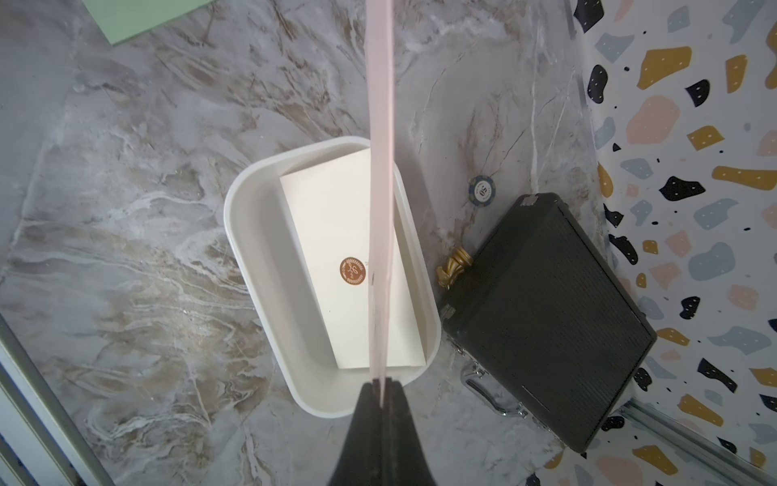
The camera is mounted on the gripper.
Weighing the cream envelope at (336, 219) against the poker chip at (482, 191) for camera distance, the nearer is the cream envelope.
The 3D distance between the poker chip at (482, 191) and the cream envelope at (336, 219) comes to 204 mm.
The true width of the black briefcase at (546, 315) is 203 mm.
The distance between the camera and the black briefcase at (546, 315) comes out to 339 mm.
